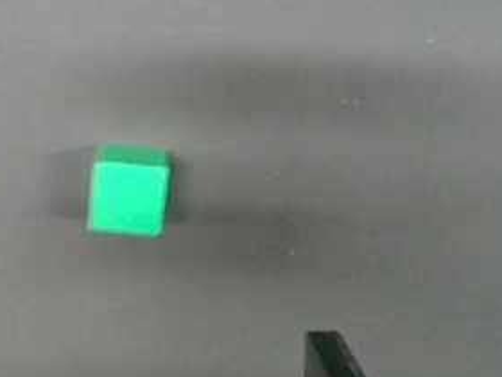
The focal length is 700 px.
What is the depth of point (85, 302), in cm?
38.6
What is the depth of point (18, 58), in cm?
35.5
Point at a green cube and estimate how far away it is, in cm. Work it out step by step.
Position in the image: (128, 191)
Opposite edges: (125, 235), (132, 147)
Size in the image = sqrt((132 - 125)^2 + (235 - 147)^2) = 88 px
Physical size: about 4.4 cm
Distance from the camera = focal length * physical size / size in the image = 700 * 4.4 / 88 = 35.0 cm
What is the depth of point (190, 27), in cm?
35.3
